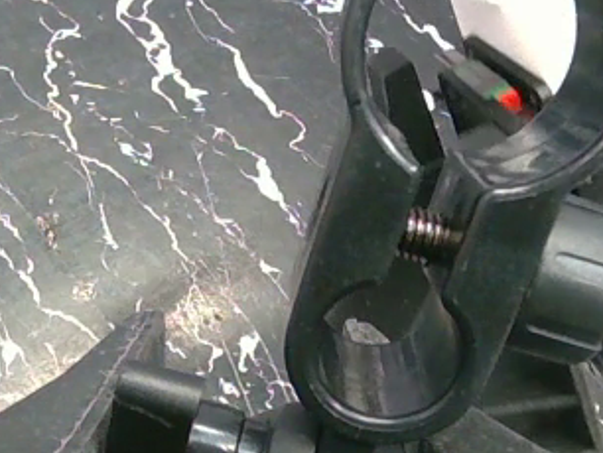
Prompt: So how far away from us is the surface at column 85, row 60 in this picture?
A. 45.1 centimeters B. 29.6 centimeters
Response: A

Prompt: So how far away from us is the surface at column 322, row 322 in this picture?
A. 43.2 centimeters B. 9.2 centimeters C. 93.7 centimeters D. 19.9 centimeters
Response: B

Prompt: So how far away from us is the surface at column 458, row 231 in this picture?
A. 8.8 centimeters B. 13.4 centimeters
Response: A

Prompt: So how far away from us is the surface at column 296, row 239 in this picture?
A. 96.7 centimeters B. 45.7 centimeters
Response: B

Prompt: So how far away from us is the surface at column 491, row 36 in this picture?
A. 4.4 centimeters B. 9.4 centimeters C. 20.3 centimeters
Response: C

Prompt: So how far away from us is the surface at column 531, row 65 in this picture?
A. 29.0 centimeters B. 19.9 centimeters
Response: B

